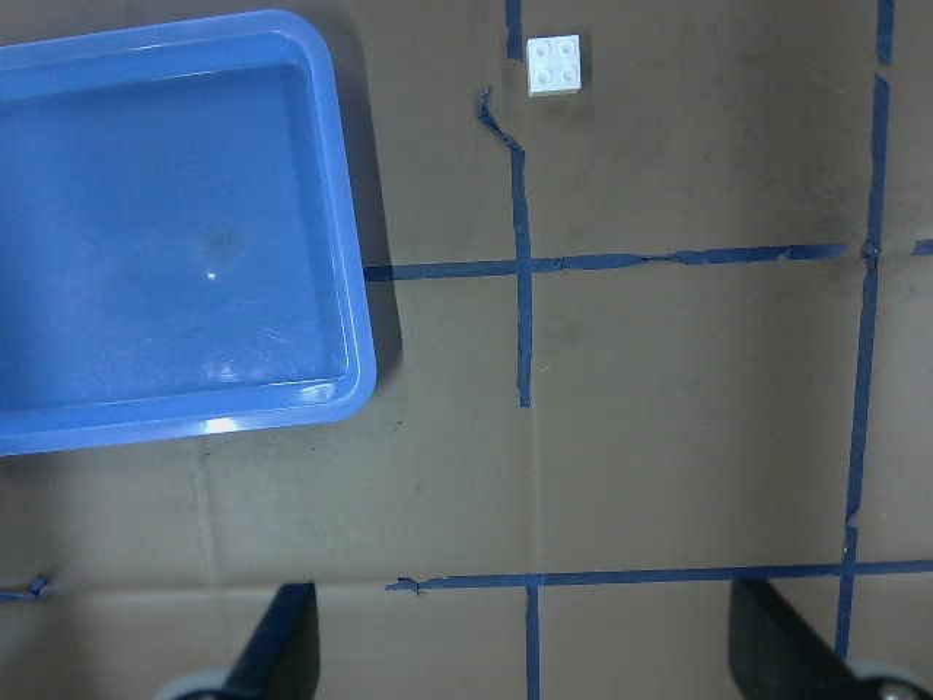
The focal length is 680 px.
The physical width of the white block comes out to 3cm.
